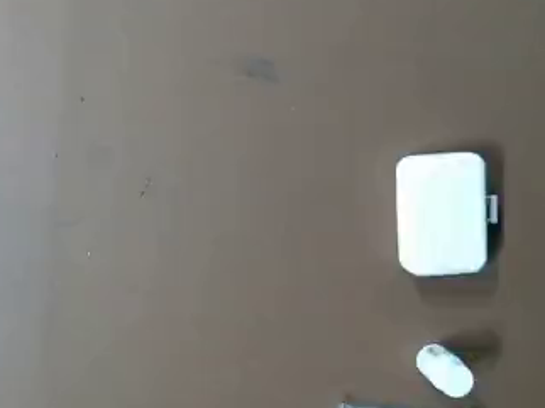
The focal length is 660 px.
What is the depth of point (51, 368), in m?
0.616
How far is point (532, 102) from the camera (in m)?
0.602
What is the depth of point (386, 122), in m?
0.601
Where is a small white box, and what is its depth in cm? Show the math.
Pixel: (442, 204)
Opposite edges: (440, 153), (445, 275)
Size in the image = √((445 − 440)² + (275 − 153)²) = 122 px
Physical size ≈ 10.8 cm
Depth = focal length × physical size ÷ size in the image = 660 × 10.8 ÷ 122 = 58.4 cm
